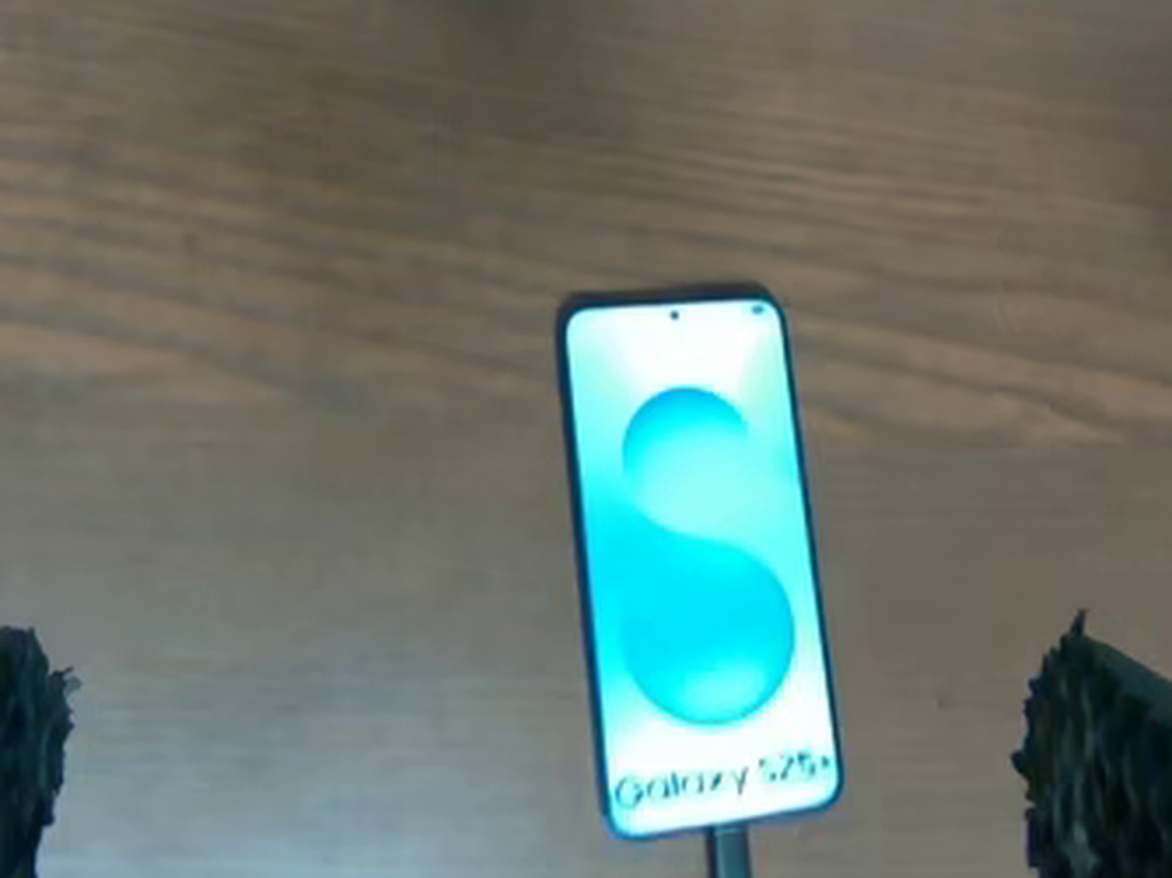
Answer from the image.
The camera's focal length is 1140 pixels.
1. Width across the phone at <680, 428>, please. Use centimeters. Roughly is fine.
about 8 cm
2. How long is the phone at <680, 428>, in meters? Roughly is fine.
about 0.16 m
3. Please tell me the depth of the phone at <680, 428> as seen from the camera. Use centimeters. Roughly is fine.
about 35 cm
